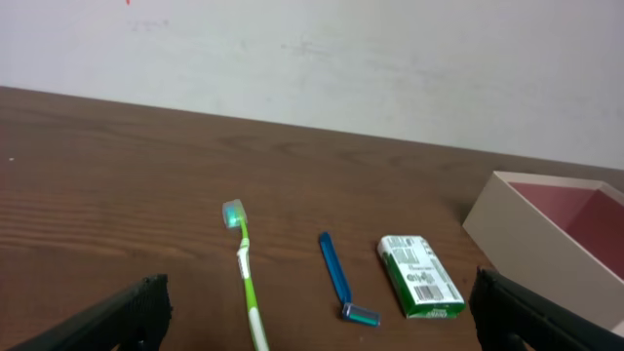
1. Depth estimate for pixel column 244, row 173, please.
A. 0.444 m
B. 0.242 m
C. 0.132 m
A
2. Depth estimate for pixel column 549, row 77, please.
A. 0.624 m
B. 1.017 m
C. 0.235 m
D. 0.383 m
A
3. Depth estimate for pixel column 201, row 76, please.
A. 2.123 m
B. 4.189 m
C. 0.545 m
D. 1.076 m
C
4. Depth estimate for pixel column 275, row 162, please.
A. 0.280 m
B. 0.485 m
B
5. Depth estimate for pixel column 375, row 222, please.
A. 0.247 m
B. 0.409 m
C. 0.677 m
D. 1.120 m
B
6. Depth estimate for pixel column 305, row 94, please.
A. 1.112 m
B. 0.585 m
B
